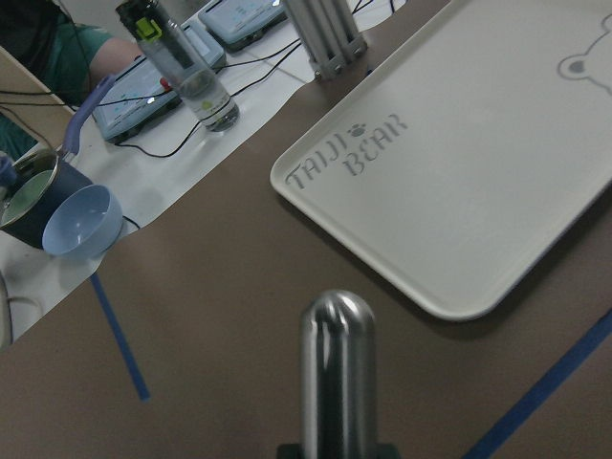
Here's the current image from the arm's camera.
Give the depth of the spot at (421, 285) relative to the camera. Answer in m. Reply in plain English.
The distance between the lens and the spot at (421, 285) is 0.341 meters.
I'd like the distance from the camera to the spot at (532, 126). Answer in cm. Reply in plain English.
The camera sees the spot at (532, 126) at a depth of 38.3 centimeters.
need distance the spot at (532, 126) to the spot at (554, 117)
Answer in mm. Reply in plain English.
Between the spot at (532, 126) and the spot at (554, 117), the distance is 19 millimeters.
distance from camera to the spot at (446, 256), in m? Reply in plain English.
Seen from the camera, the spot at (446, 256) lies at a depth of 0.347 meters.
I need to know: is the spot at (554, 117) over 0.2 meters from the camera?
Yes
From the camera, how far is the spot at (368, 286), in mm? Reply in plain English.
Along the camera's viewing axis, the spot at (368, 286) is 361 millimeters out.
